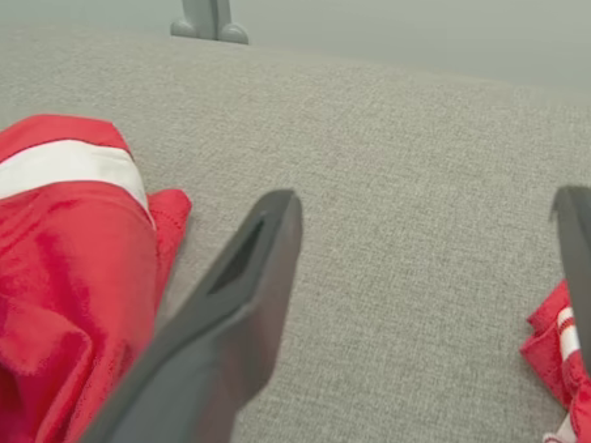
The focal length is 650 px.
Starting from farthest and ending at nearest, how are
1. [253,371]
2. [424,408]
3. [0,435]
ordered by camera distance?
1. [424,408]
2. [0,435]
3. [253,371]

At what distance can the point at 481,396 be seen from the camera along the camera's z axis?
223 mm

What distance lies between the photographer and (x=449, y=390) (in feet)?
0.74

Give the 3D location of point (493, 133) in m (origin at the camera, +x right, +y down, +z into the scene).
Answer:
(0.113, -0.049, 0.357)

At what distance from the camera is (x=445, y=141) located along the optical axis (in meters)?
0.35

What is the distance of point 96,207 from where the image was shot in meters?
0.24

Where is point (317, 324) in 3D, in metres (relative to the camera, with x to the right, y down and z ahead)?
(0.009, 0.039, 0.251)

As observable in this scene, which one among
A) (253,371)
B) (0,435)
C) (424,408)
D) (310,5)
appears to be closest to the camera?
(253,371)

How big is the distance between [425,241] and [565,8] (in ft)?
1.61

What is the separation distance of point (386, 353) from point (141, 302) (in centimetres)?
8.6

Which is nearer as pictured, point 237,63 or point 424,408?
point 424,408

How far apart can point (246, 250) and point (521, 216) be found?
0.23 meters

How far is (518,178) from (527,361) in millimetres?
123

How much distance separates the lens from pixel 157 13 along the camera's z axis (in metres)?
0.87

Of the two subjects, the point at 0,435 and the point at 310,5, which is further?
the point at 310,5

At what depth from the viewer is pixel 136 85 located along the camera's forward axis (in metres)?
0.42

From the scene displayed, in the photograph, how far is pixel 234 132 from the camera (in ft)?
1.20

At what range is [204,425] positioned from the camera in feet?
0.24

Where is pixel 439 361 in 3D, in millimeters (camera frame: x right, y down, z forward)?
(52, 51, 235)

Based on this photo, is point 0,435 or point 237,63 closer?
point 0,435

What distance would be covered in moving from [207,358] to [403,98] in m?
0.35

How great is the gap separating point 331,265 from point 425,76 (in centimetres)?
20.9

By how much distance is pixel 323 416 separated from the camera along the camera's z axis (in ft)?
0.74
